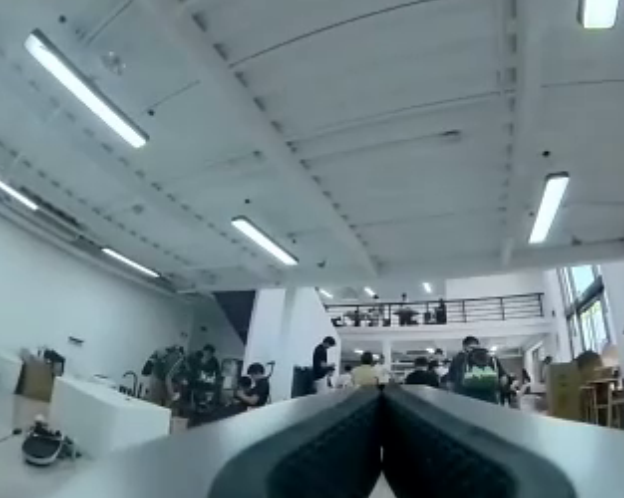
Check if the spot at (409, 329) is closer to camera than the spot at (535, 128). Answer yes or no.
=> No
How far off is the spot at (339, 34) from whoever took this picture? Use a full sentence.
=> From the lens, the spot at (339, 34) is about 1.57 m away.
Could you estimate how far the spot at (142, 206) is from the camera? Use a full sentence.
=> The spot at (142, 206) has a depth from the camera of 3.92 m.
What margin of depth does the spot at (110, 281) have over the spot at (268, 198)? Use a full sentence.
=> Relative to the camera, the spot at (110, 281) is deeper than the spot at (268, 198) by 1.85 m.
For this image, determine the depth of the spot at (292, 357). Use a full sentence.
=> Looking through the camera, the spot at (292, 357) is about 4.90 m away.
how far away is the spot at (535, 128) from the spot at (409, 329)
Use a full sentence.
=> As the crow flies, the spot at (409, 329) to the spot at (535, 128) is 4.89 m.
